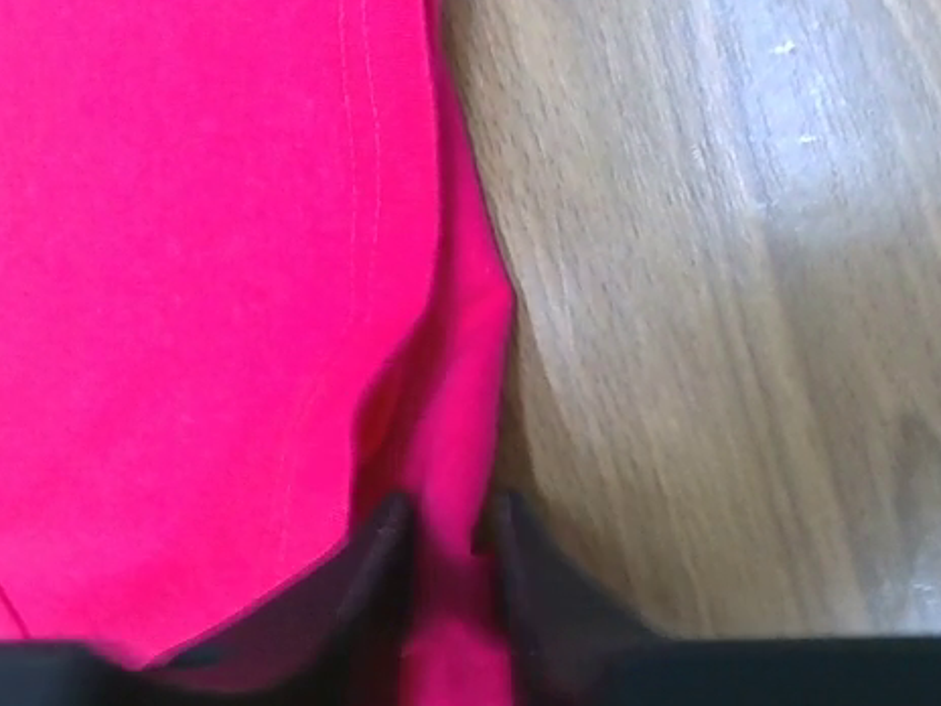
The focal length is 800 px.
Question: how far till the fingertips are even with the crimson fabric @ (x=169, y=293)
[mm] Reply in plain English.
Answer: Looks like 54 millimeters.

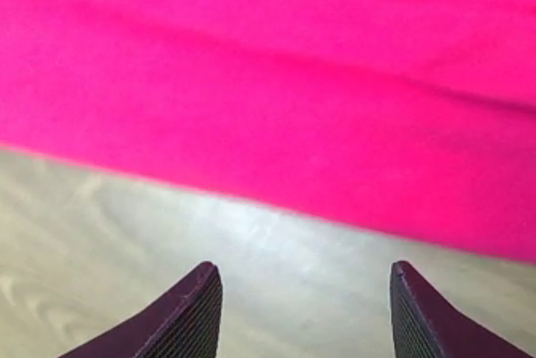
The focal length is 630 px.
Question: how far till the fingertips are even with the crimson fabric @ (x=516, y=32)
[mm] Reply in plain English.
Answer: Looks like 85 millimeters.

